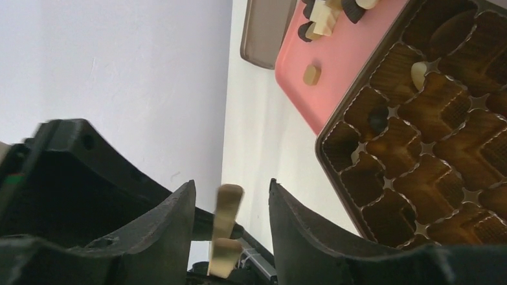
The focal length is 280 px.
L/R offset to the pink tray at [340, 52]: 14 centimeters right
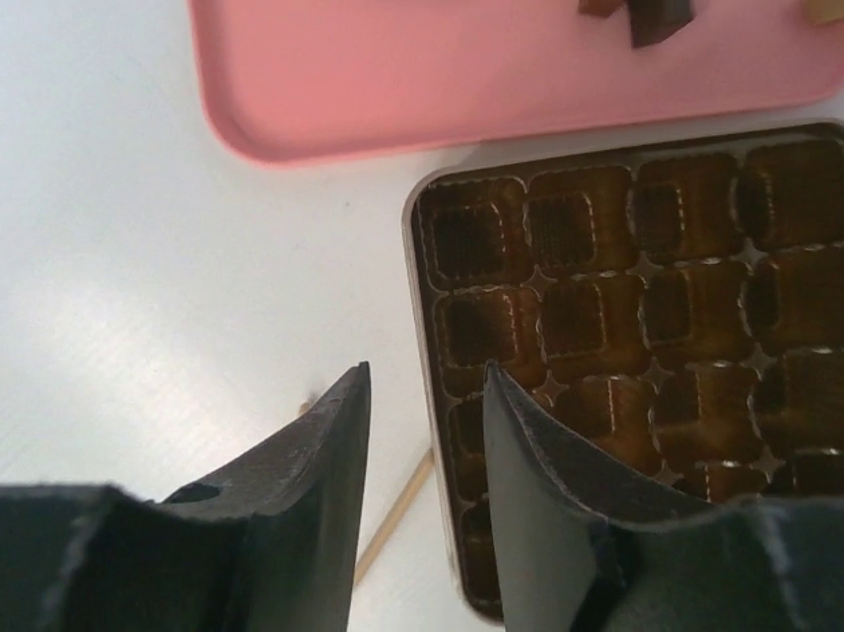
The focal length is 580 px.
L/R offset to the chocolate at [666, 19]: 10 centimeters right
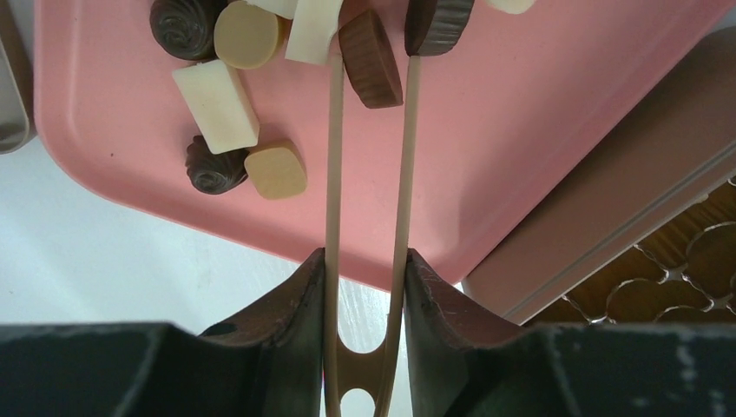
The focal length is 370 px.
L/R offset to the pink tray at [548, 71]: 8 centimeters right
